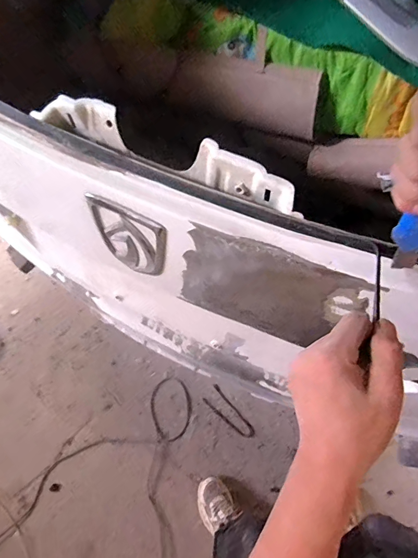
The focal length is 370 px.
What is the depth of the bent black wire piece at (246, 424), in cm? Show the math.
Edge pixels: (212, 386), (255, 432)
Physical size ≈ 24.0 cm
Apparent size = √((255 - 212)² + (432 - 386)²) = 63 px
Distance from the camera = focal length × physical size / apparent size = 370 × 24.0 / 63 = 141.0 cm
